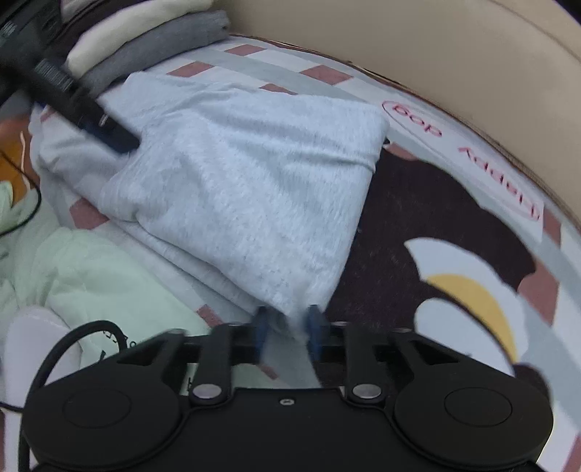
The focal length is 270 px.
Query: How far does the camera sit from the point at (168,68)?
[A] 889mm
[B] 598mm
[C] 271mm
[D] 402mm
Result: D
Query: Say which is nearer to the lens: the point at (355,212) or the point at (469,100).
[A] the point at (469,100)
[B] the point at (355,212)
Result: B
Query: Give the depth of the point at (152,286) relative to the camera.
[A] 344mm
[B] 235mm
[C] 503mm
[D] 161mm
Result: D
